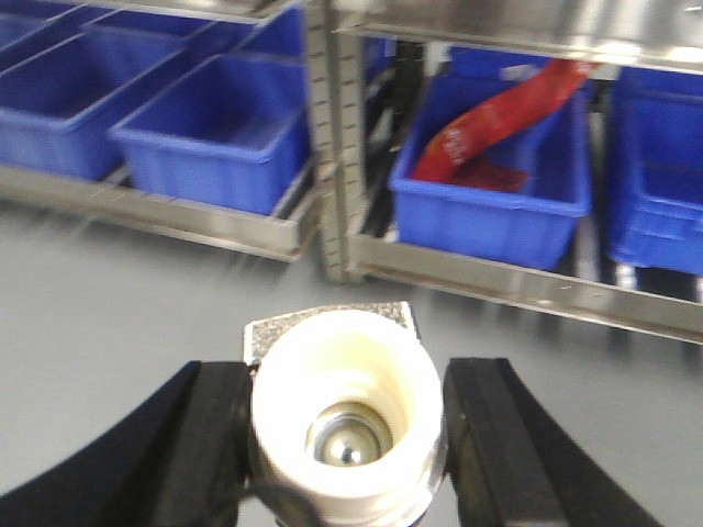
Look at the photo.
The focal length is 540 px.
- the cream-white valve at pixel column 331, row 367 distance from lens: 0.18 meters
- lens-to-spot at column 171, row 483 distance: 0.09 meters
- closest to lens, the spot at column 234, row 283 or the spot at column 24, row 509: the spot at column 24, row 509
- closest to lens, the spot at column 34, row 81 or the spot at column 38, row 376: the spot at column 38, row 376
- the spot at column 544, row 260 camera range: 1.23 meters
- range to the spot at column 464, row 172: 1.40 meters
